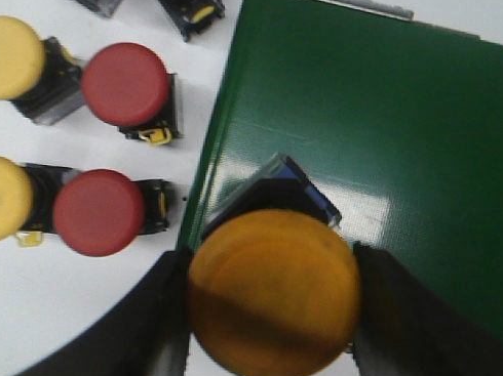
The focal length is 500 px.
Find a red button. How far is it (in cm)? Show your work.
Pixel: (100, 206)
Edges: (67, 244), (131, 180)
Span in the image = √((131 - 67)² + (244 - 180)²) = 91 px
Real span ≈ 3.8 cm
Depth = focal length · real span / span in the image = 500 · 3.8 / 91 = 20.9 cm
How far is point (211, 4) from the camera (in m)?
0.264
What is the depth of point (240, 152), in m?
0.227
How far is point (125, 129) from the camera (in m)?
0.262
